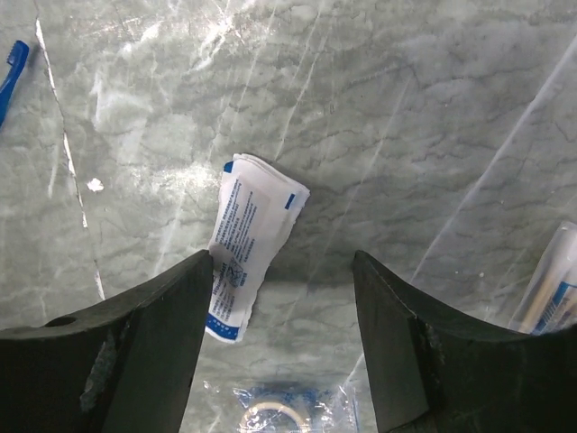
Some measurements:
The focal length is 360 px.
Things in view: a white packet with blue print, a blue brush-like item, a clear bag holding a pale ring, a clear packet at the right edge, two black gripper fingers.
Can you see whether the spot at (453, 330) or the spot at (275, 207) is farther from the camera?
The spot at (275, 207).
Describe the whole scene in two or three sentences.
Two black gripper fingers reach over a grey, marble-patterned surface with pale scratches. A small white packet with blue printing lies near the left finger, and a blue item that looks like a toothbrush is partly visible at the left edge. A clear bag containing a pale ring shape is at the bottom, and another clear packet with something pale and blue inside is at the right edge.
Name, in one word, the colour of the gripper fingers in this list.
Black
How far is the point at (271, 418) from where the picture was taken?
It's 18.2 cm away.
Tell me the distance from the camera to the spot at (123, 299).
About 9.1 cm from the camera.
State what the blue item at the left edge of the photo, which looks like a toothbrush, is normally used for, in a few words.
Cleaning teeth
